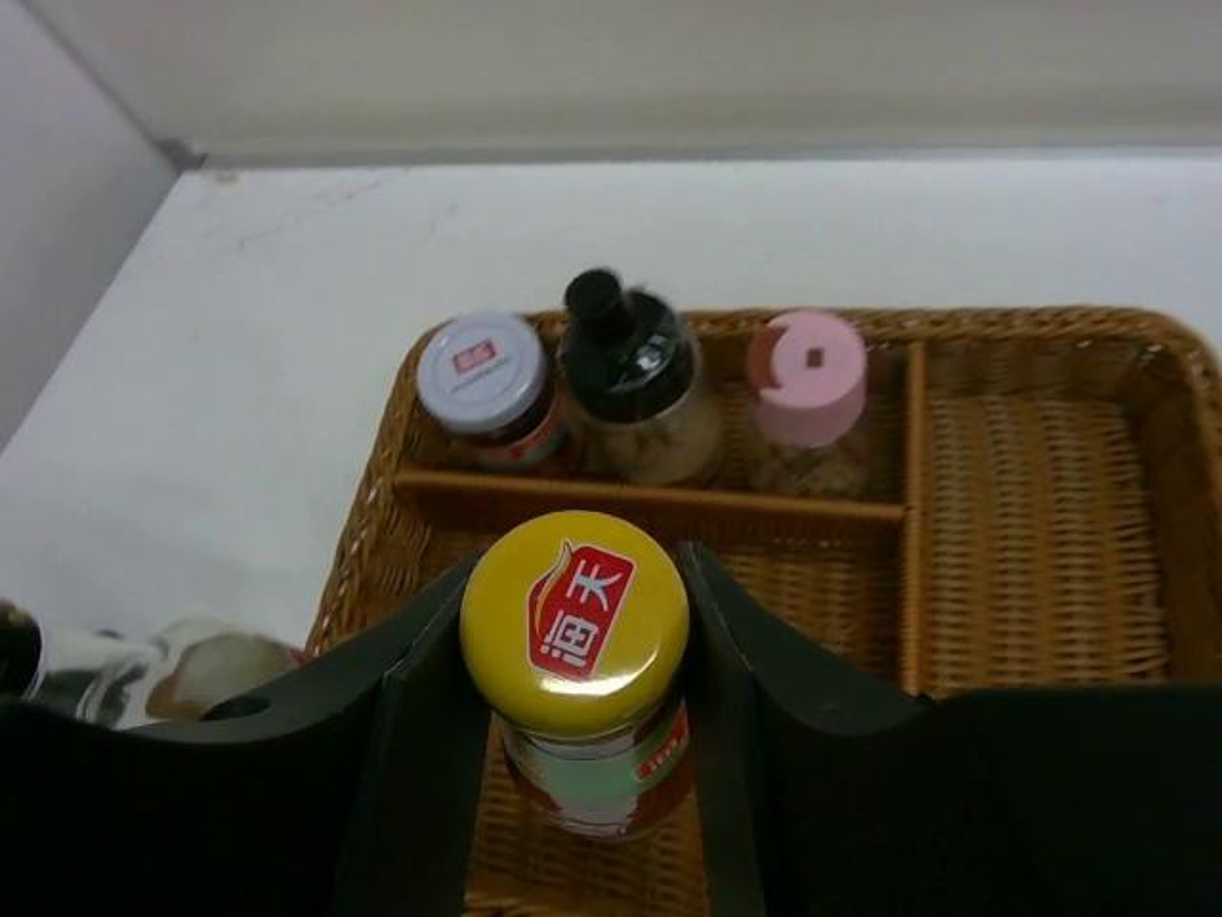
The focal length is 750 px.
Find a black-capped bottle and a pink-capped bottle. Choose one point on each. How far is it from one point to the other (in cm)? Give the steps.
Black-capped bottle: pixel (631, 354), depth ≈ 31.6 cm
Pink-capped bottle: pixel (808, 447), depth ≈ 32.1 cm
Offset across the image ≈ 8.5 cm
Depth offset = 32.1 - 31.6 = 0.5 cm
Straight-line distance = √(offset across the image² + depth offset²) = √(8.5² + 0.5²) = 8.5 cm
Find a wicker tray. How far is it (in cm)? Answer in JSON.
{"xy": [1033, 539], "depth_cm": 35.2}
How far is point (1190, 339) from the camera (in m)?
0.322
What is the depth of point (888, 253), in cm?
45.5
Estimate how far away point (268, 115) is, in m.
0.649
